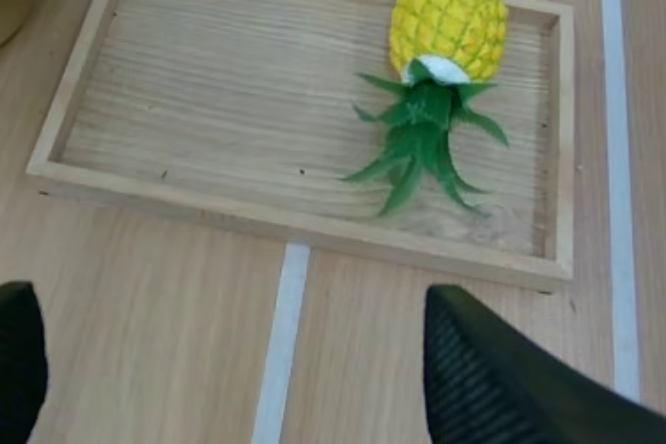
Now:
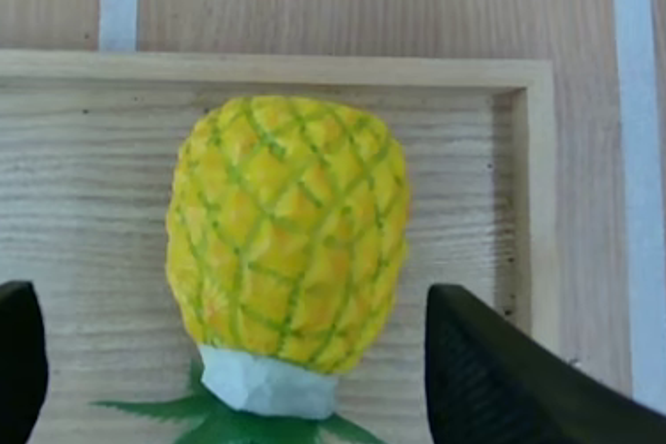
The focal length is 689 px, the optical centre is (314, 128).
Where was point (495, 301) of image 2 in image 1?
[537, 119]
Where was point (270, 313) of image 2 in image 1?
[453, 35]
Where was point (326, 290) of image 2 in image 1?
[477, 34]
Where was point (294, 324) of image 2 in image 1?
[462, 43]
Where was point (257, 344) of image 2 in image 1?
[443, 50]
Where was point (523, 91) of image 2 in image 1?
[558, 18]
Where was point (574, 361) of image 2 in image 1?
[577, 165]
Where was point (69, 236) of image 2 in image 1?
[316, 50]
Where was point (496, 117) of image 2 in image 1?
[541, 37]
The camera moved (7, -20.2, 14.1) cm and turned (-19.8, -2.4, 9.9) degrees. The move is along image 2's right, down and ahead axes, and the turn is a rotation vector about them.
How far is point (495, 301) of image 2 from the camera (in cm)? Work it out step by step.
Match in image 1: (537, 119)
Lens distortion: small
Without the rotation = (537, 119) rotated by (19.8, 2.4, -9.9) degrees = (561, -177)
Disparity in y = -177 − 301 = -478 px
Pixels from centre = -177 − 128 = -305 px
Depth = (focal length × move down − pixels from centre × move ahead) / disparity = (689 × (-20.2) − (-305) × 14.1) / (-478) = (-13917.8 − (-4300.5)) / (-478) = -9617.3 / (-478) = 20.1 cm
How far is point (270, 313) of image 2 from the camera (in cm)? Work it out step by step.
Match in image 1: (453, 35)
Lens distortion: small
Without the rotation = (453, 35) rotated by (19.8, 2.4, -9.9) degrees = (460, -262)
Disparity in y = -262 − 313 = -575 px
Pixels from centre = -262 − 128 = -390 px
Depth = (focal length × move down − pixels from centre × move ahead) / disparity = (689 × (-20.2) − (-390) × 14.1) / (-575) = (-13917.8 − (-5499)) / (-575) = -8418.8 / (-575) = 14.6 cm
